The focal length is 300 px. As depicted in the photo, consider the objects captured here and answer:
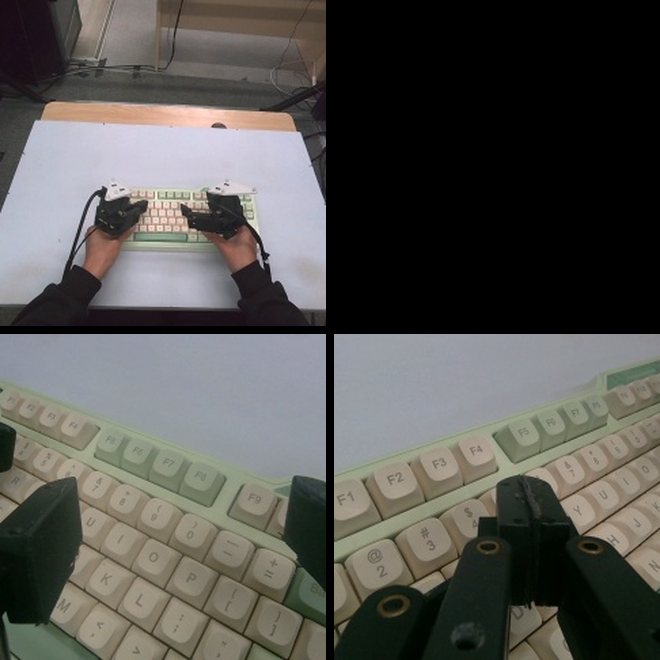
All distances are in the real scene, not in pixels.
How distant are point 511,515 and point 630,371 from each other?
19.5 cm

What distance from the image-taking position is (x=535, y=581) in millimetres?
79

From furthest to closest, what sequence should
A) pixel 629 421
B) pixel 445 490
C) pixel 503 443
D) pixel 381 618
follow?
pixel 629 421 > pixel 503 443 > pixel 445 490 > pixel 381 618

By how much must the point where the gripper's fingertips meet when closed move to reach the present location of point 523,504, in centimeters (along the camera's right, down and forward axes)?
(0.1, 0.0, -2.3)

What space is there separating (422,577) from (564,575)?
53 millimetres

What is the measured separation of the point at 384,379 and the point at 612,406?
152 mm

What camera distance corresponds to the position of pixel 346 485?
105 mm

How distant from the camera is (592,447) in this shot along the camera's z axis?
15.5 cm

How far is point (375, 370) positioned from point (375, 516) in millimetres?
139

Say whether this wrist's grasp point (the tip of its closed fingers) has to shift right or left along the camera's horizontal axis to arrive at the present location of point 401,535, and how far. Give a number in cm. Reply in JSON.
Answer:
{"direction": "left", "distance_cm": 4.2}

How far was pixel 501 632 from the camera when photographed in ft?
0.161

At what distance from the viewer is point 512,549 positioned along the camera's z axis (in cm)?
7.8

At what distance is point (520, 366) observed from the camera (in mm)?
248

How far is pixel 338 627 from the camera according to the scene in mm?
89

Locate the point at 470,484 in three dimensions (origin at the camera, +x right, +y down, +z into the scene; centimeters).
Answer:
(-1.2, -0.6, 13.1)

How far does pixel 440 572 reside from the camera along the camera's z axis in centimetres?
10.8

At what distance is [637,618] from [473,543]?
0.039 m

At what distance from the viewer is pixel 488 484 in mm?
135

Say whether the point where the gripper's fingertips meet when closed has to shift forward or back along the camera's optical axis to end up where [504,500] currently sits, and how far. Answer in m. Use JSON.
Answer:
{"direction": "back", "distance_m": 0.022}

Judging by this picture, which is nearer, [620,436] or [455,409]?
[620,436]

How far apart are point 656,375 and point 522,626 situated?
0.197 m

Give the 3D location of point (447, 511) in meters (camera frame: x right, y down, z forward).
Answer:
(-0.019, 0.006, 0.115)

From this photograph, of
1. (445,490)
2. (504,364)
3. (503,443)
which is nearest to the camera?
(445,490)

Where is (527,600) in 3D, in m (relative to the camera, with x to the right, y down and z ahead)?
(0.008, 0.028, 0.080)

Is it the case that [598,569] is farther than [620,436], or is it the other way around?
[620,436]

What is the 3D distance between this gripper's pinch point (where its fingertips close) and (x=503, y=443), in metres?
0.045

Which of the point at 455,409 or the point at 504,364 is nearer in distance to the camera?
the point at 455,409
